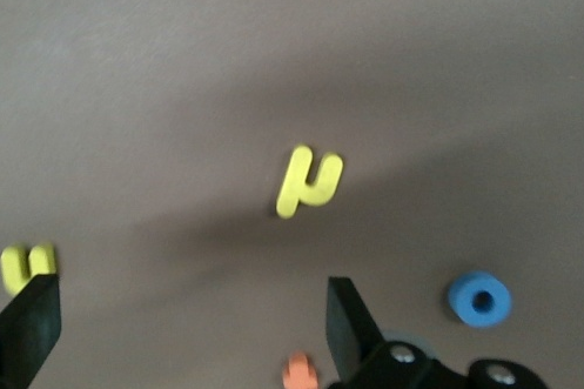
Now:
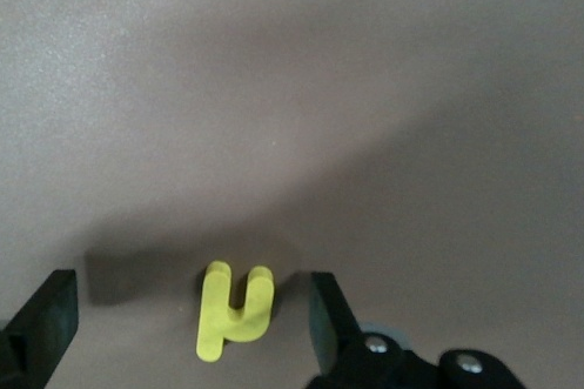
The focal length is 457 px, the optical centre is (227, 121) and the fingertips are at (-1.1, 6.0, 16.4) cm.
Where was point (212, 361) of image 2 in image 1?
[287, 218]
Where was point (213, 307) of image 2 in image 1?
[295, 174]
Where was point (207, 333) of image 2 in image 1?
[287, 193]
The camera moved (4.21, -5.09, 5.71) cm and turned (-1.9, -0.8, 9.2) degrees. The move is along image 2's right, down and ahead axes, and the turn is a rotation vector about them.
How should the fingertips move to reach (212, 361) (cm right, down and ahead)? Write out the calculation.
Same point in image 1: (287, 218)
Lens distortion: small
Without the rotation = (287, 218) rotated by (1.9, 0.8, -9.2) degrees = (307, 191)
Disparity in y = 191 - 361 = -170 px
Pixels from centre = 191 - 121 = 70 px
Depth = (focal length * move down - pixels from centre * move ahead) / disparity = (457 * (-5.09) - 70 * 5.71) / (-170) = (-2326.13 - 399.7) / (-170) = -2725.83 / (-170) = 16.0 cm
Right of the camera = (x - centre x) * depth / focal length = (212 - 227) * 16.0 / 457 = -0.5 cm
Down from the camera = (y - centre y) * depth / focal length = (361 - 121) * 16.0 / 457 = 8.4 cm
From the fingertips = (right, down, depth) - fingertips = (-0.5, 8.4, 16.0) - (-1.1, 6.0, 16.4) = (0.6, 2.4, -0.4) cm
Is that point where the fingertips would close? no
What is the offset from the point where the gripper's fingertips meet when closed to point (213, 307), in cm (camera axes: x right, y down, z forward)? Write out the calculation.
Same point in image 1: (295, 174)
Lens distortion: small
Without the rotation = (295, 174) rotated by (1.9, 0.8, -9.2) degrees = (308, 147)
Disparity in y = 147 - 307 = -160 px
Pixels from centre = 147 - 121 = 26 px
Depth = (focal length * move down - pixels from centre * move ahead) / disparity = (457 * (-5.09) - 26 * 5.71) / (-160) = (-2326.13 - 148.46) / (-160) = -2474.59 / (-160) = 15.5 cm
Right of the camera = (x - centre x) * depth / focal length = (213 - 227) * 15.5 / 457 = -0.5 cm
Down from the camera = (y - centre y) * depth / focal length = (307 - 121) * 15.5 / 457 = 6.3 cm
From the fingertips = (right, down, depth) - fingertips = (-0.5, 6.3, 15.5) - (-1.1, 6.0, 16.4) = (0.6, 0.3, -0.9) cm
Is that point where the fingertips would close? yes
